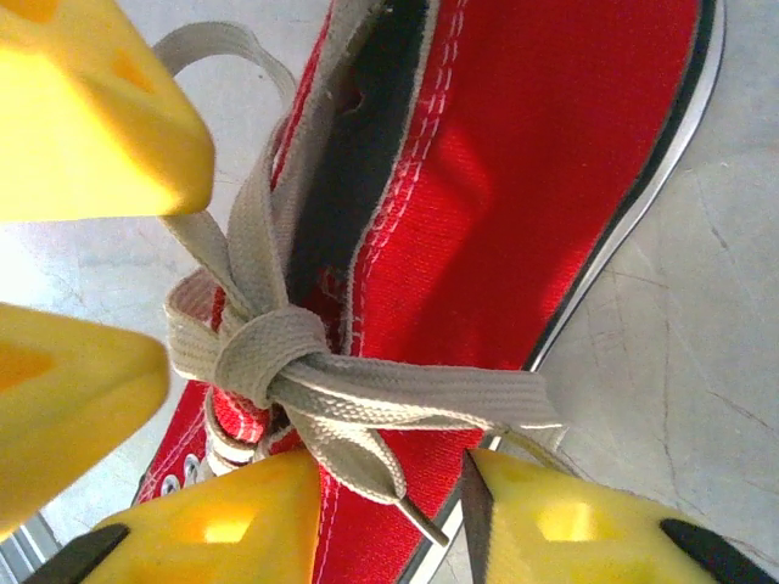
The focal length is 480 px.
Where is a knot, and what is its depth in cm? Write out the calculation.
Pixel: (282, 335)
Opposite edges: (228, 390), (312, 313)
Size in pixels = √((312 - 228)² + (390 - 313)²) = 114 px
True size ≈ 1.7 cm
Depth = focal length · true size / size in pixels = 480 · 1.7 / 114 = 7.2 cm
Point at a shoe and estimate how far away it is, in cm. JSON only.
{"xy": [469, 152], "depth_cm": 7.9}
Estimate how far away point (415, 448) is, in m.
0.101
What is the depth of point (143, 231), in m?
0.202
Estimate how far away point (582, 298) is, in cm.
11.2
